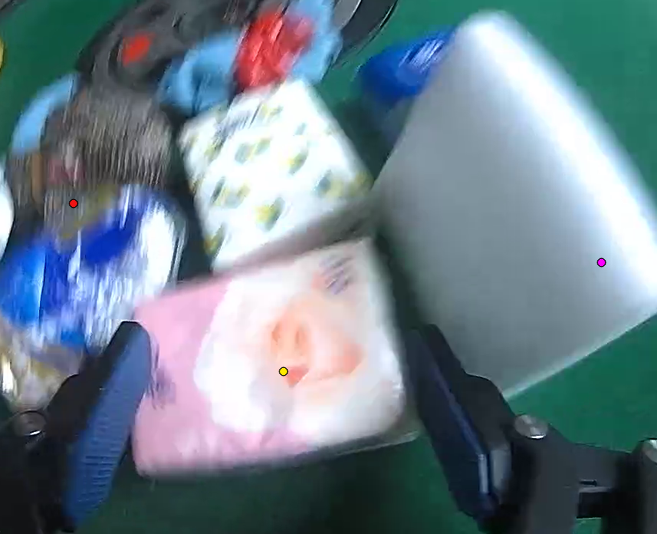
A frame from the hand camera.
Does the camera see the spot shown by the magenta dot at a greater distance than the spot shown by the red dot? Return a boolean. False
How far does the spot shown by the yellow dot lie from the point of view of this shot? 0.115 m
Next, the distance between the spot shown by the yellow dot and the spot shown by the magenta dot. 0.077 m
